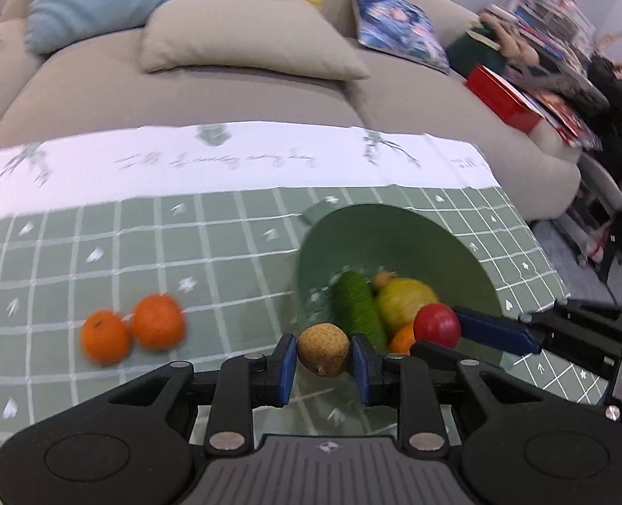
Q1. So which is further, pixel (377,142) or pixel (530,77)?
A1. pixel (530,77)

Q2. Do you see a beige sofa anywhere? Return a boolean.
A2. true

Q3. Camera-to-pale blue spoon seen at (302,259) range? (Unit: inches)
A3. I can't spot any pale blue spoon.

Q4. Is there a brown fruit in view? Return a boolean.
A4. true

